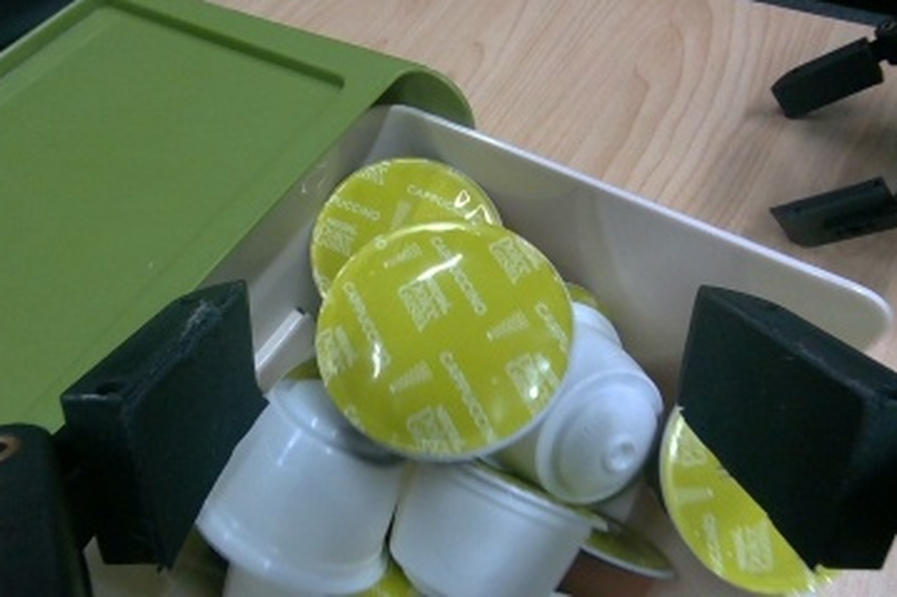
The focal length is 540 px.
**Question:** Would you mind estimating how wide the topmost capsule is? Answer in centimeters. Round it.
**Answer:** Approximately 5 centimetres.

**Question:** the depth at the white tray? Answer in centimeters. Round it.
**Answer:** Its depth is about 12 centimetres.

